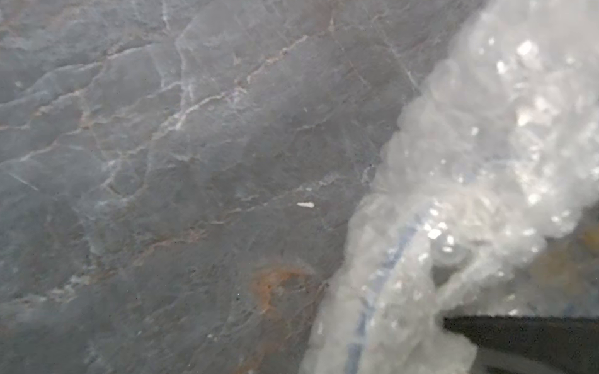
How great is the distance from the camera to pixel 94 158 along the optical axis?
0.418 ft

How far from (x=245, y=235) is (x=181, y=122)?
0.037 m

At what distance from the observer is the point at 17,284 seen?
0.119 m

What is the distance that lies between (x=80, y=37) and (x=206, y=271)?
2.80 inches

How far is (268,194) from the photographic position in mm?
138

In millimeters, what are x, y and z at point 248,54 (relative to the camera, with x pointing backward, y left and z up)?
(-143, 15, 41)

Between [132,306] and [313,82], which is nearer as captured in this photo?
[132,306]

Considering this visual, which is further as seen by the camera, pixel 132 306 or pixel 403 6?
pixel 403 6

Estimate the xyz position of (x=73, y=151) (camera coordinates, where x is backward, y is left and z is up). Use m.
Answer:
(-0.126, 0.059, 0.009)

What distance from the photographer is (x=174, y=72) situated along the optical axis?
0.445 ft

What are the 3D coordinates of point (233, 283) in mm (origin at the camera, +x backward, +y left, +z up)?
(-132, 18, -27)

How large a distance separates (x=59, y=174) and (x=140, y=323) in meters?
0.043

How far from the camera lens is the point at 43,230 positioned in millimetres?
122

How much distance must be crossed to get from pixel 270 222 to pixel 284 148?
2.3 centimetres

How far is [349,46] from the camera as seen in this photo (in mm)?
153

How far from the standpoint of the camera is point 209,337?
0.128 metres

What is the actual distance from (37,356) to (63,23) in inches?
3.25

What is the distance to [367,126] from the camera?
0.151 meters

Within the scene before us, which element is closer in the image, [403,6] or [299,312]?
[299,312]

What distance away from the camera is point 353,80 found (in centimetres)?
15.1
